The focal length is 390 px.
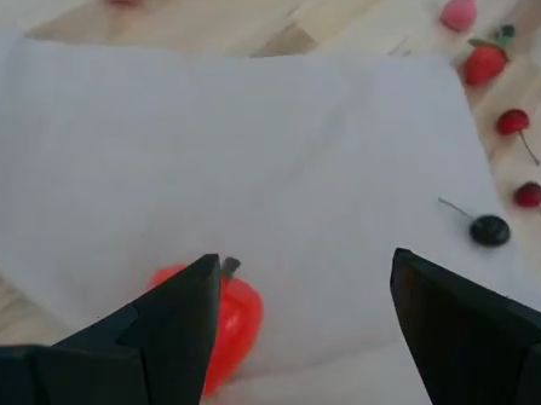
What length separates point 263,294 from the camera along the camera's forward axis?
0.774 feet

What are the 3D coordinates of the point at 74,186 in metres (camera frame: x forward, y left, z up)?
(0.231, 0.117, 0.009)

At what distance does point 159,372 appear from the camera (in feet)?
0.209

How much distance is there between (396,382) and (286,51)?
0.252 meters

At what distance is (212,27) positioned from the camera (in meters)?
0.305

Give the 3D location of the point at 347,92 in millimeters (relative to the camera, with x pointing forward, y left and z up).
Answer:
(313, -62, 88)

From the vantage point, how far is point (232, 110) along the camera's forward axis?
0.280 m

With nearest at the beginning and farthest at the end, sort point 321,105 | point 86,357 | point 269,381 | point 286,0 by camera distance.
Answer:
point 86,357 → point 269,381 → point 321,105 → point 286,0

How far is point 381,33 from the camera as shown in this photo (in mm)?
350

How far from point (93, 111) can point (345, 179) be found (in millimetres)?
176

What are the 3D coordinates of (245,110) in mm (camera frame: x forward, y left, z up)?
(282, 19, 66)

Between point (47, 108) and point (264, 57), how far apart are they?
159 millimetres

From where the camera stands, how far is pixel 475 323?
6.9cm

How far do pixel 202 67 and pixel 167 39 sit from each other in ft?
0.113

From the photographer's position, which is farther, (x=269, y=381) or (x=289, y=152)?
(x=289, y=152)

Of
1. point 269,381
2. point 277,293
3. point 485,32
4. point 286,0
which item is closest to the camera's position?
point 269,381

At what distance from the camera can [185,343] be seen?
7.6 cm

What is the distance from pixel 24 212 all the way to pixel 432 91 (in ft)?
1.049

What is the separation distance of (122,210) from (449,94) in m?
0.285

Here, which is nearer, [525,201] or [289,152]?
[289,152]

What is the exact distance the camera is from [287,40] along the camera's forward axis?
31.9cm

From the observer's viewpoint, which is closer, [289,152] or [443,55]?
[289,152]

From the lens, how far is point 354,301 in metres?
0.249
